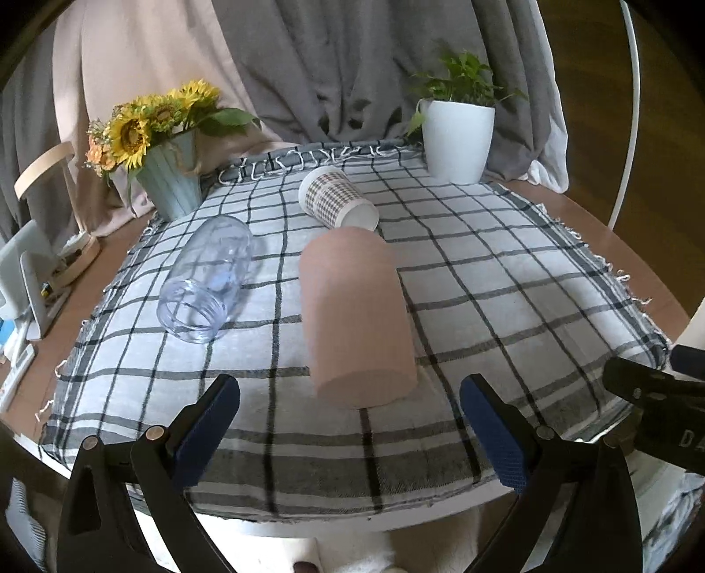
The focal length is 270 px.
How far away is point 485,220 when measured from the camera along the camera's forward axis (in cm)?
33.0

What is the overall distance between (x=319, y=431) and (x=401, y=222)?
0.267 meters

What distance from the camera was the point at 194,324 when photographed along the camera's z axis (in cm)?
23.1

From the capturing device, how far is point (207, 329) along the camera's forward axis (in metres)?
0.218

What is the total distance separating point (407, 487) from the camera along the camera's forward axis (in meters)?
0.125

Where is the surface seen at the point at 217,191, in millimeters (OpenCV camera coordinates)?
(-293, -240, 519)

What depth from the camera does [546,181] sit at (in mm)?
448

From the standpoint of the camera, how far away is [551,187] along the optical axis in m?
0.445

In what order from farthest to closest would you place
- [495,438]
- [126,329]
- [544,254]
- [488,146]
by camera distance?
[488,146], [544,254], [126,329], [495,438]

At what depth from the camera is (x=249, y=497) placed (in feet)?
0.402

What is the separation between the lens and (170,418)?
0.160m

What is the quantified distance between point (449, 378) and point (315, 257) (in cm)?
12.4

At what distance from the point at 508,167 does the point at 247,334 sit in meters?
0.575

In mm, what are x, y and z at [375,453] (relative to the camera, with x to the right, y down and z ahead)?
(15, 91, 142)

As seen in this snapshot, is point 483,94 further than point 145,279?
Yes

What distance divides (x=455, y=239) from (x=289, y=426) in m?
0.265

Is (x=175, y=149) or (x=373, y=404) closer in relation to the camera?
(x=373, y=404)
